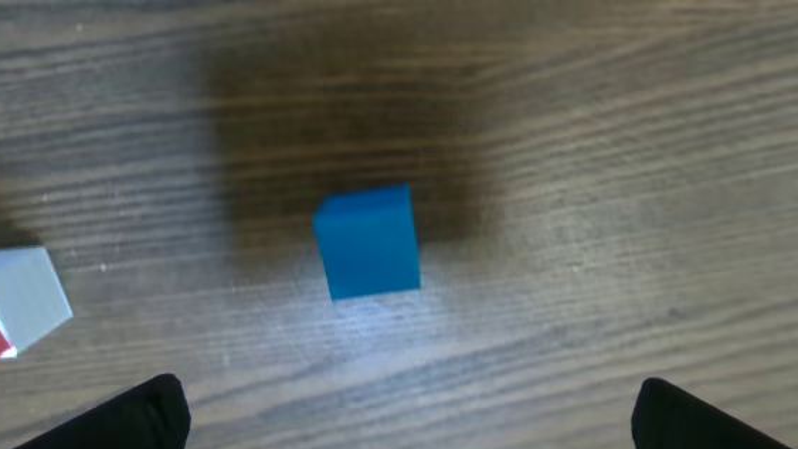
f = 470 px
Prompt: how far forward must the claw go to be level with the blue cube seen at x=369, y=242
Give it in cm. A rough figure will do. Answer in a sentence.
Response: Only counting the approach direction, the blue cube seen at x=369, y=242 is forward of the fingertip plane by 4 cm.

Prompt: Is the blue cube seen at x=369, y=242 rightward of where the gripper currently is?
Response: no

